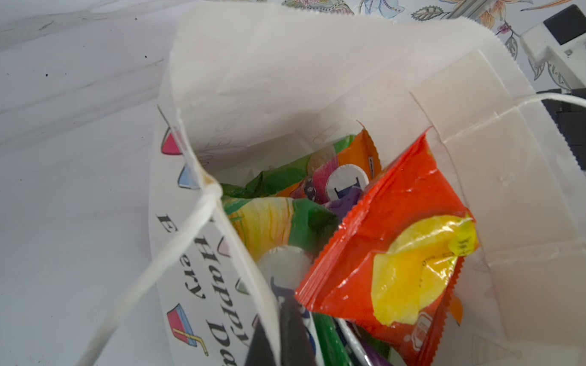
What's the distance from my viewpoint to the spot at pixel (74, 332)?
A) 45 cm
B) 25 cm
B)
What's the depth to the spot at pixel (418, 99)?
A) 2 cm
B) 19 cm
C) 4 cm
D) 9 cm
B)
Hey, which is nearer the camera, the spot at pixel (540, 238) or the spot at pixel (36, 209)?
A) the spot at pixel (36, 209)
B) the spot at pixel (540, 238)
B)
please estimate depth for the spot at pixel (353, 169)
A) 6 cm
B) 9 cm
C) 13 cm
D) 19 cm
D)
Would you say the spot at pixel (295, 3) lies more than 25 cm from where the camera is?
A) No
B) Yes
B)
